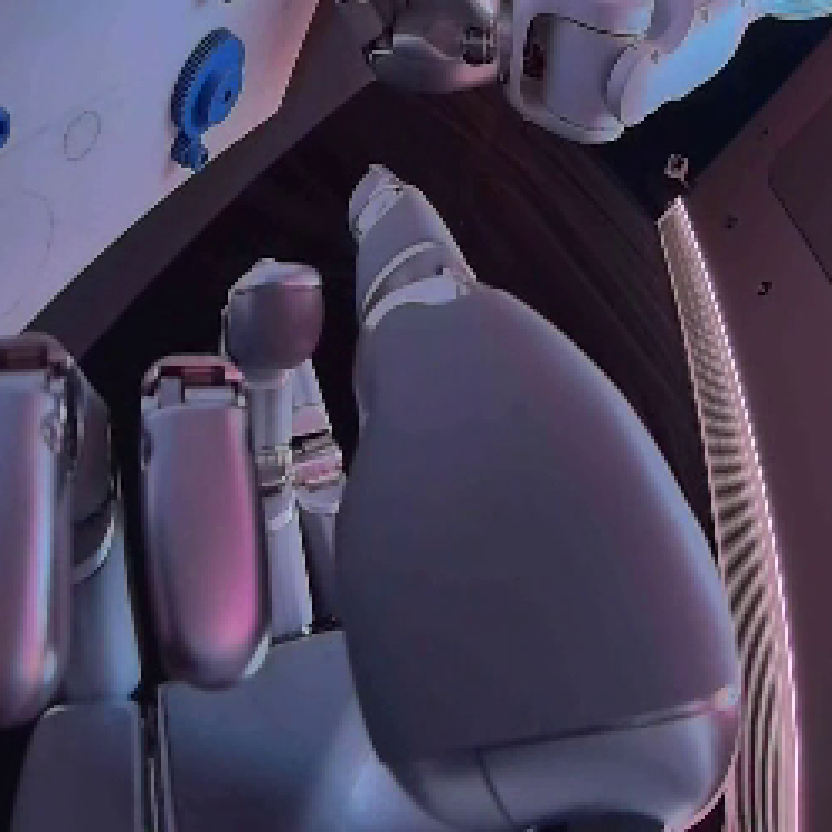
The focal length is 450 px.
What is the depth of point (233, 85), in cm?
27.2
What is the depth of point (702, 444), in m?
1.934
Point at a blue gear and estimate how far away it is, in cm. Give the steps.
Location: (213, 78)
Endpoints: (175, 154), (233, 37)
Size in the image = sqrt((233 - 175)^2 + (154 - 37)^2) = 131 px
Actual size: about 7.4 cm
Depth = focal length * actual size / size in the image = 450 * 7.4 / 131 = 25.4 cm
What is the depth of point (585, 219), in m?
1.970
